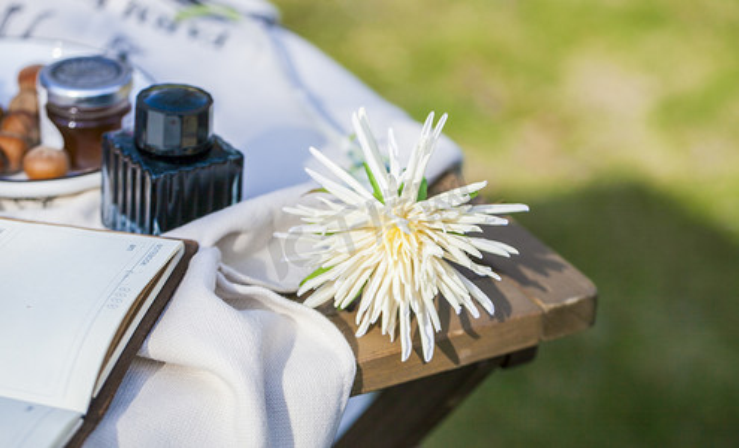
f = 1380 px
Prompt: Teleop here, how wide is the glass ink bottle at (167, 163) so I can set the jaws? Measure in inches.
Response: approximately 2.4 in

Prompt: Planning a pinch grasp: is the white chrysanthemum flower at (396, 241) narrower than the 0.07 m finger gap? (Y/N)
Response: N

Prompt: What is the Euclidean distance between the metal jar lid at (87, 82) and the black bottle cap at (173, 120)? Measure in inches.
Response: approximately 2.9 in

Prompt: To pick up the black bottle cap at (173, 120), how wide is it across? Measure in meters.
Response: approximately 0.032 m

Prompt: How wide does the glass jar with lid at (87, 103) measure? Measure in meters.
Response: approximately 0.039 m

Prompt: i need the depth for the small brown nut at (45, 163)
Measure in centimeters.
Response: approximately 63.5 cm

